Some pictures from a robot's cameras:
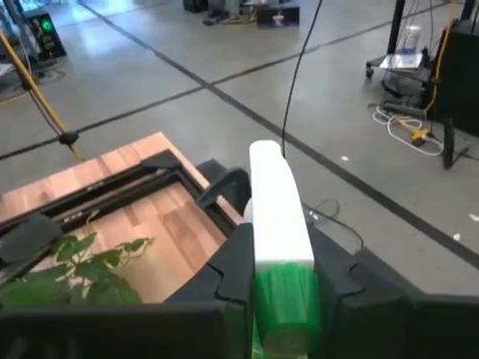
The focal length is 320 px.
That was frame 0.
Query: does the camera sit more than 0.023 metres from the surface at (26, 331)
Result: Yes.
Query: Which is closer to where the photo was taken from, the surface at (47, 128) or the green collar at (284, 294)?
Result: The green collar at (284, 294).
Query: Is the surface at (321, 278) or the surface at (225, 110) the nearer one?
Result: The surface at (321, 278).
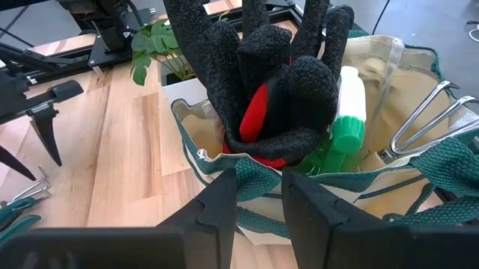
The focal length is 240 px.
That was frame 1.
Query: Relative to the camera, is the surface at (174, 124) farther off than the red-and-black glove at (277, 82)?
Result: Yes.
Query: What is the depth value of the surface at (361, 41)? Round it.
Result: Roughly 0.2 metres.
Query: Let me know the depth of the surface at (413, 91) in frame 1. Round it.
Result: Roughly 0.2 metres.
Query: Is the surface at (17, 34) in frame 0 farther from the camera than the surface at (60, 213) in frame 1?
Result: Yes.
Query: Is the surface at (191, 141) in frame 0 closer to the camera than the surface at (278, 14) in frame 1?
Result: No.
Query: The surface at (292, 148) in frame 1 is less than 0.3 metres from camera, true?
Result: Yes.
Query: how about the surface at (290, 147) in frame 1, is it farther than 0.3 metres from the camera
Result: No.
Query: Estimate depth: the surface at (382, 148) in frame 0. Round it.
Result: Roughly 2.0 metres.
